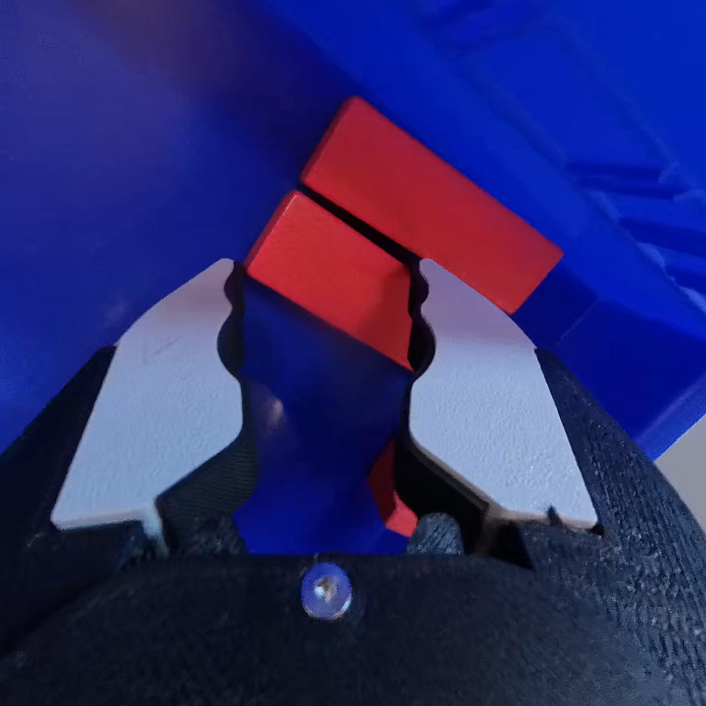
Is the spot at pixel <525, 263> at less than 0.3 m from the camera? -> Yes
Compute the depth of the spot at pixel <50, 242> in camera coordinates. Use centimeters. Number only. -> 12.9
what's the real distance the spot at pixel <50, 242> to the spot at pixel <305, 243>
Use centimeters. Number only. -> 8.1
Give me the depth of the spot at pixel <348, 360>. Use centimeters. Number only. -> 17.5
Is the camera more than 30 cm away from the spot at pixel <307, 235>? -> No
